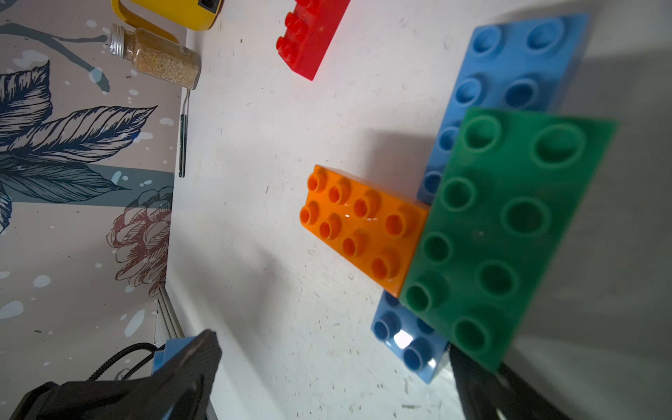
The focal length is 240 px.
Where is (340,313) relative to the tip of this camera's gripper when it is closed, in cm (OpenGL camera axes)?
(0.3, -1.5, -6.0)

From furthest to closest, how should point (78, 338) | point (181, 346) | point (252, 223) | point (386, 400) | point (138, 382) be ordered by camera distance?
point (78, 338)
point (252, 223)
point (138, 382)
point (181, 346)
point (386, 400)

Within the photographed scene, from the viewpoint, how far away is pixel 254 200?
24.8 cm

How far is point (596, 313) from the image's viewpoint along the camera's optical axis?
76 mm

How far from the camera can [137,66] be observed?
1.231ft

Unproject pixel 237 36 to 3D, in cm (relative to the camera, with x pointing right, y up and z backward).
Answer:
(-12.3, 20.2, -29.9)

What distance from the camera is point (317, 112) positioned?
0.178m

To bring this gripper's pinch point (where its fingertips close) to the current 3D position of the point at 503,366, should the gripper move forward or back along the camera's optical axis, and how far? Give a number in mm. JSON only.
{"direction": "back", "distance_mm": 23}

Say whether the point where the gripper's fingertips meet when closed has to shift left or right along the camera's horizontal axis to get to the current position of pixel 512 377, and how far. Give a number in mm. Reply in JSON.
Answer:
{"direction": "right", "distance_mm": 51}

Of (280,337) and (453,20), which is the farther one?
(280,337)

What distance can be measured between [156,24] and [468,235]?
0.615 meters

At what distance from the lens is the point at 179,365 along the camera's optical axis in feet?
0.243

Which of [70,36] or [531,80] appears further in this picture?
[70,36]

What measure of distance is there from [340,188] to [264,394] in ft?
0.718

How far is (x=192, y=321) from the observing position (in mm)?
399

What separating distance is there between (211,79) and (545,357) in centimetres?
45.9

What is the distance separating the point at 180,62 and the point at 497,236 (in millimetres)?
506

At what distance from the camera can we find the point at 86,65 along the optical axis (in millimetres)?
468

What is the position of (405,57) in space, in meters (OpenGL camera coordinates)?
(0.038, 0.075, -0.126)

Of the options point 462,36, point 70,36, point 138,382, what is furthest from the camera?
point 70,36

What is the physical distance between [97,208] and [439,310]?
706 mm

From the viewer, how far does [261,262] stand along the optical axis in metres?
0.232

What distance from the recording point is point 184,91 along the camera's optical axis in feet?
1.642

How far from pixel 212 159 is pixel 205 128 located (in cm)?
6.7

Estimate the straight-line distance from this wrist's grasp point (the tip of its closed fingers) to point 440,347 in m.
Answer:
0.040

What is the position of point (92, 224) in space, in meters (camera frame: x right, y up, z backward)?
(-0.528, -0.036, -0.513)

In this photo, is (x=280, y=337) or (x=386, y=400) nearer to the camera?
(x=386, y=400)
